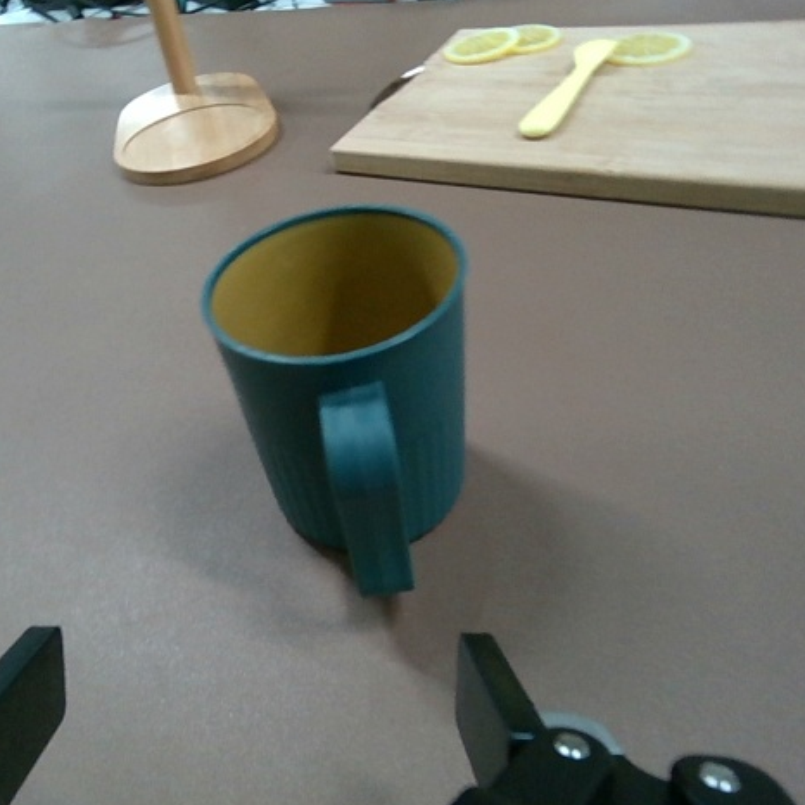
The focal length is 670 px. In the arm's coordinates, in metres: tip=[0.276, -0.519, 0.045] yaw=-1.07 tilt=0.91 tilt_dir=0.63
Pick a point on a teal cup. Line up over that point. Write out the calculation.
Teal cup: pixel (335, 311)
Going straight down, the gripper lands at: (302, 749)
Offset right in the image ≈ 0.025 m
Offset up in the image ≈ 0.140 m
Image right, in the arm's axes = (cos(yaw), sin(yaw)) = (cos(-1.07), sin(-1.07)) = (0.480, -0.877)
Image up, in the arm's axes = (-sin(yaw), cos(yaw)) = (0.877, 0.480)
Move = offset right × image right + offset up × image up = 0.025 × (0.480, -0.877) + 0.140 × (0.877, 0.480) = (0.135, 0.045) m
New position = tip + move = (0.276, -0.519) + (0.135, 0.045) = (0.411, -0.474) m
Length of the move = √(0.135² + 0.045²) = 0.142 m
Lined up before moving (within 0.02 m)? 0.142 ≥ 0.02, so no
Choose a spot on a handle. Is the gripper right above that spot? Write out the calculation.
Handle: pixel (358, 432)
Going straight down, the gripper lands at: (302, 749)
Offset right in the image ≈ 0.031 m
Offset up in the image ≈ 0.046 m
Image right, in the arm's axes = (cos(yaw), sin(yaw)) = (cos(-1.07), sin(-1.07)) = (0.480, -0.877)
Image up, in the arm's axes = (-sin(yaw), cos(yaw)) = (0.877, 0.480)
Move = offset right × image right + offset up × image up = 0.031 × (0.480, -0.877) + 0.046 × (0.877, 0.480) = (0.055, -0.005) m
New position = tip + move = (0.276, -0.519) + (0.055, -0.005) = (0.331, -0.524) m
Length of the move = √(0.055² + (-0.005)²) = 0.055 m
Lined up (within 0.02 m)? 0.055 ≥ 0.02, so no
